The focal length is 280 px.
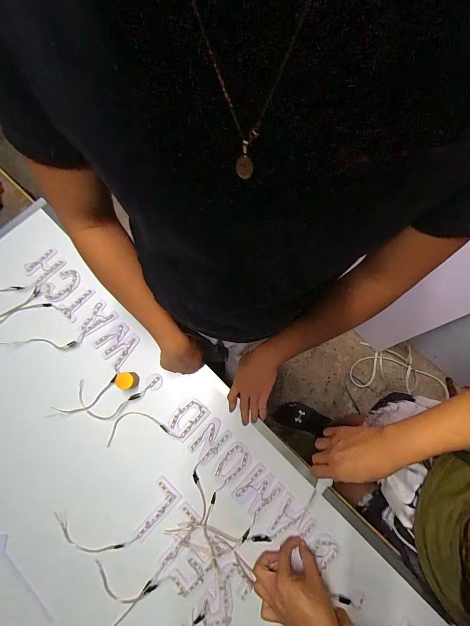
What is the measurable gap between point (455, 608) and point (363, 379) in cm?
100.1

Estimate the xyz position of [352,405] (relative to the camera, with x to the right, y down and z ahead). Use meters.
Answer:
(0.558, 0.438, 1.326)

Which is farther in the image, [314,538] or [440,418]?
[314,538]

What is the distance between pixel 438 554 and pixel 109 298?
29.93 inches

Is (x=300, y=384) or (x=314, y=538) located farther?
(x=300, y=384)

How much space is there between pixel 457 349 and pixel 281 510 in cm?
137.6

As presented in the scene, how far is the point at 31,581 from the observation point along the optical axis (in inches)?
20.69

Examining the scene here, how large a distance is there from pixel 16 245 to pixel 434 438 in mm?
931

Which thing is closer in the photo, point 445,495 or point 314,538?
point 445,495

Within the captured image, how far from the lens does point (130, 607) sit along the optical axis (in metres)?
0.504

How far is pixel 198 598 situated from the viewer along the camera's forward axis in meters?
0.506

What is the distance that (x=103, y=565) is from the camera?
51.2 cm

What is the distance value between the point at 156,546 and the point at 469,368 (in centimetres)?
152.8

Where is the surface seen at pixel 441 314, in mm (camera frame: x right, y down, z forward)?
(817, 7, 1110)

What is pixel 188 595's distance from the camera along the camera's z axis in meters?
0.507

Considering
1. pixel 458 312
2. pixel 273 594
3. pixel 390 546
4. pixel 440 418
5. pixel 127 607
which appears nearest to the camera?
pixel 440 418

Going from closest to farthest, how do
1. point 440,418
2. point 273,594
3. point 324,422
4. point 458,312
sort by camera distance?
point 440,418
point 273,594
point 458,312
point 324,422

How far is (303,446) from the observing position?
4.051 ft

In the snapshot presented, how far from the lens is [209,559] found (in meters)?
0.517

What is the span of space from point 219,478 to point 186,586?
0.188 metres

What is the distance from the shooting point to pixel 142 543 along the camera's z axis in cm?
52.2

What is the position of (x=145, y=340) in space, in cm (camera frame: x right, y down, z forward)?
(-19.2, 6.0, 60.3)

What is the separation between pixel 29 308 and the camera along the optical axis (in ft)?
1.970
